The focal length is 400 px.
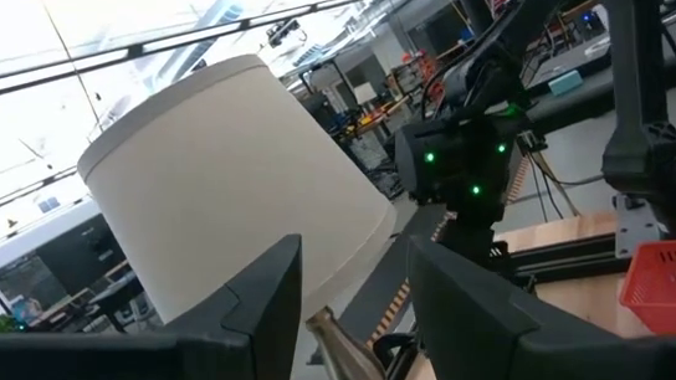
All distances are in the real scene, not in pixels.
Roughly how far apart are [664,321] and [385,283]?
8.208ft

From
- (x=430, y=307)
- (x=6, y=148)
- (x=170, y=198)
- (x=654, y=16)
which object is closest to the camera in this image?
(x=430, y=307)

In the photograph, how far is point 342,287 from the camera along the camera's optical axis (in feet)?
1.017

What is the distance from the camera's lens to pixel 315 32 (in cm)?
538.4

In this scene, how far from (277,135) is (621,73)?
0.441 m

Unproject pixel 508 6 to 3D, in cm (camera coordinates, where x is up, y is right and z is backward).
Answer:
(20.8, 19.2, -45.7)

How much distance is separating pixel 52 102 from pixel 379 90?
3.818 meters

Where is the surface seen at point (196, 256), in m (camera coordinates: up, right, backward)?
(-0.050, -0.107, -0.301)

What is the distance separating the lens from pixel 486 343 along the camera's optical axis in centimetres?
6.8

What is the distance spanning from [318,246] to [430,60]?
214.90 inches

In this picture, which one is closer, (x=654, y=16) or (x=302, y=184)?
(x=302, y=184)

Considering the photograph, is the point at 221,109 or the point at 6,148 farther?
the point at 6,148

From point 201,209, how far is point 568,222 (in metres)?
0.671

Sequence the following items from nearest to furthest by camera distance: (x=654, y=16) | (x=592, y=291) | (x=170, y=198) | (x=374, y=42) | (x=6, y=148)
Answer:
(x=170, y=198) < (x=654, y=16) < (x=592, y=291) < (x=6, y=148) < (x=374, y=42)

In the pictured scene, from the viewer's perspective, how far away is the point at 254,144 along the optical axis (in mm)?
308

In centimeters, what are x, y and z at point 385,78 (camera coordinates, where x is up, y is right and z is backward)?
(149.5, 63.1, -540.5)

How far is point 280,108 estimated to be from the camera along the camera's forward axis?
1.095ft

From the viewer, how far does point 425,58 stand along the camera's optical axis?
17.510ft

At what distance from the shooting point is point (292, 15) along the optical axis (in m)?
5.181

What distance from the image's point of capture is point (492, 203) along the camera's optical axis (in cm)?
48.1

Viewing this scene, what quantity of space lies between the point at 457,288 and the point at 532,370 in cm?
2.2

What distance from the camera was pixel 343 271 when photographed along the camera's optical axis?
313 millimetres

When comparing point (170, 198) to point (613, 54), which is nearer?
point (170, 198)
